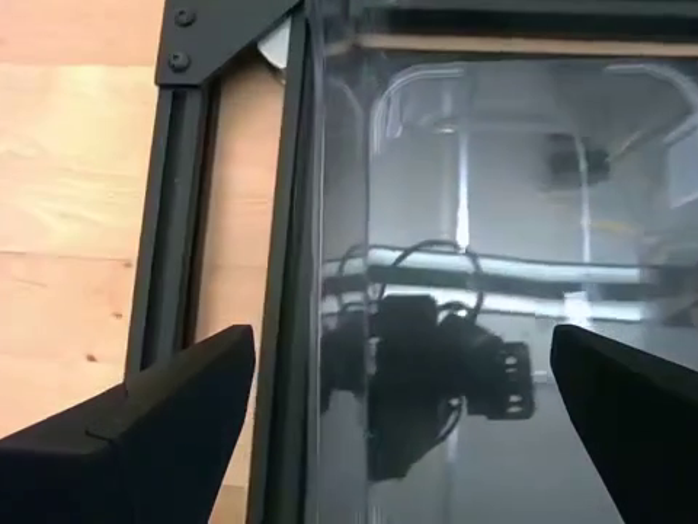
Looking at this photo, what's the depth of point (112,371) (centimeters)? 20.9 centimeters.
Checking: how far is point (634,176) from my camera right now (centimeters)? 19.6 centimeters.
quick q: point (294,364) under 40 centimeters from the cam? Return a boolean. True
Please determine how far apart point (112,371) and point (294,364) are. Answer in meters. 0.085 meters.
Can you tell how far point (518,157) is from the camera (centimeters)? 20.3 centimeters.
